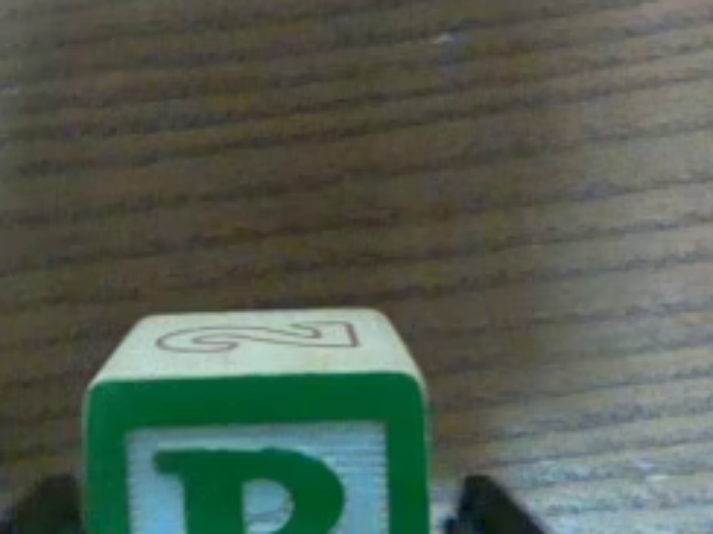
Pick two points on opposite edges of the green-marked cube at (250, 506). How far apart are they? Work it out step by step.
Physical size ≈ 2.8 cm
Edges: (87, 511), (426, 501)
Size in pixels = √((426 - 87)² + (511 - 501)²) = 339 px
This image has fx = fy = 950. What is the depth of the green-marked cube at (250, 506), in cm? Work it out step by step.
Distance from the camera = focal length × physical size / size in pixels = 950 × 2.8 / 339 = 7.8 cm
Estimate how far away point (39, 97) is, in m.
0.111
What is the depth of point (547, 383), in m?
0.112
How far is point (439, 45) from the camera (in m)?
0.110
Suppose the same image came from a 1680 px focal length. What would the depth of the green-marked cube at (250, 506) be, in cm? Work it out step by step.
Distance from the camera = focal length × physical size / size in pixels = 1680 × 2.8 / 339 = 13.9 cm
